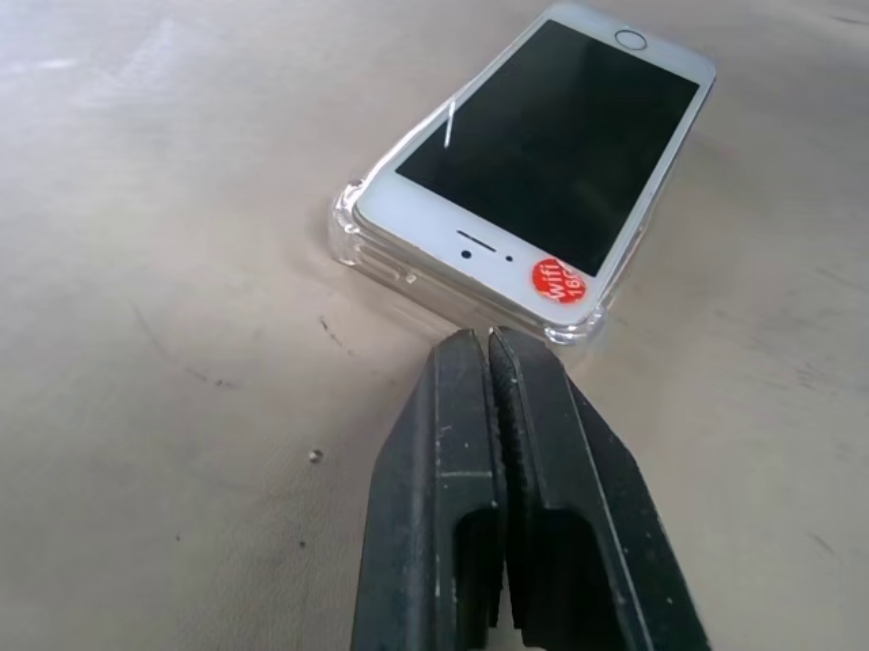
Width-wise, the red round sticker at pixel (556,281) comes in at 0.4 in.
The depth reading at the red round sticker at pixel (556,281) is 4.2 in.
